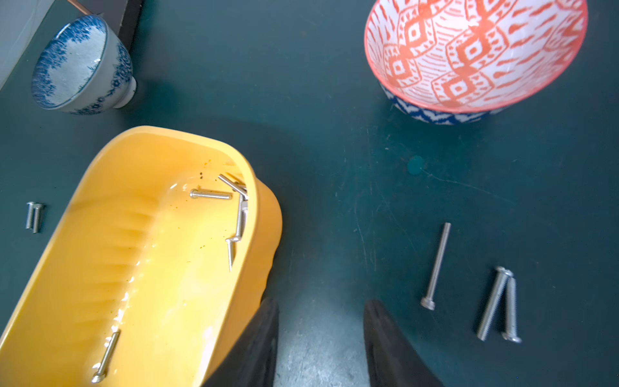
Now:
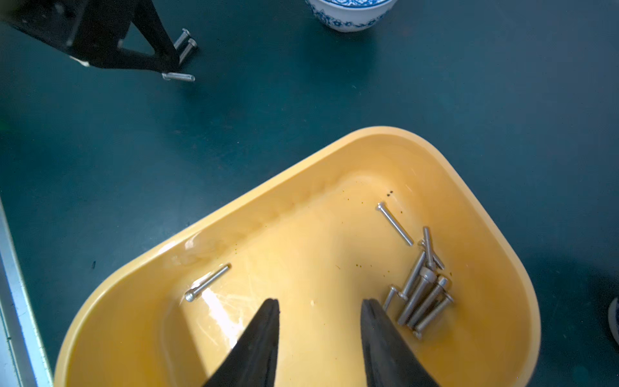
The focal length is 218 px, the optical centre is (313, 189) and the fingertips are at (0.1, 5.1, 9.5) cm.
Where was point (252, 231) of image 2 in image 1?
[115, 292]
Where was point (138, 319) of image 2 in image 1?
out of view
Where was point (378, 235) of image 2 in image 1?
[206, 212]
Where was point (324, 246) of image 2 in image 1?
[174, 256]
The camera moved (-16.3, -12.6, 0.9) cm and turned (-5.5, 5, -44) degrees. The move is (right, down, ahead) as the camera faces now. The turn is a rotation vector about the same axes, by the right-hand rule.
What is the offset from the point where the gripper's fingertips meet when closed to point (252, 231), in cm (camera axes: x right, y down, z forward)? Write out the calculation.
In image 1: (115, 292)
Lens distortion: small
Corrected for the turn = (115, 292) rotated by (5.5, -5, 44) degrees = (69, 92)
Disparity in x = 69 - 252 = -183 px
Pixels from centre = 69 - 313 = -244 px
Depth = (focal length · move right - pixels from centre · move ahead) / disparity = (218 · (-16.3) - (-244) · 0.9) / (-183) = (-3553.4 - (-219.6)) / (-183) = -3333.8 / (-183) = 18.2 cm
Right of the camera ≈ -5.1 cm
Down from the camera ≈ 3.2 cm
From the fingertips = (right, down, depth) - fingertips = (-5.1, 3.2, 18.2) - (0.1, 5.1, 9.5) = (-5.2, -1.9, 8.7) cm
Would closing now pinch that exact spot? no
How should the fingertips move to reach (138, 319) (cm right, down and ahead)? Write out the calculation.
In image 1: out of view, so can't triangulate
Estimated depth ≈ 15.0 cm
Right of the camera ≈ -12.2 cm
Down from the camera ≈ 8.3 cm
From the fingertips = (right, down, depth) - fingertips = (-12.2, 8.3, 15.0) - (0.1, 5.1, 9.5) = (-12.3, 3.2, 5.5) cm
Would closing now pinch that exact spot? no
